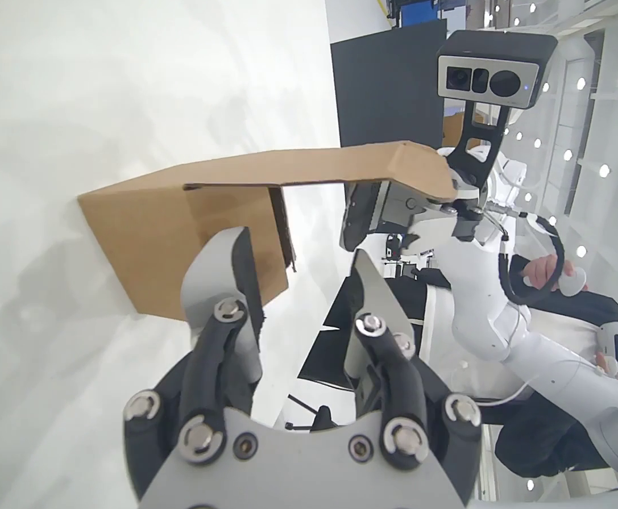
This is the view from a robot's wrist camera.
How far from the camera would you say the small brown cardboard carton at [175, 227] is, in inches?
About 5 inches from the camera.
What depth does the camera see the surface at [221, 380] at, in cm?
7 centimeters or so.
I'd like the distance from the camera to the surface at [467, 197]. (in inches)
I'd estimate 8 inches.
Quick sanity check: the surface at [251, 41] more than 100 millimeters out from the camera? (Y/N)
Y
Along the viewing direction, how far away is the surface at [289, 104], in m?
That's 0.36 meters.
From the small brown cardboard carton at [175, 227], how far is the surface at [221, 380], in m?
About 0.08 meters, straight-line.
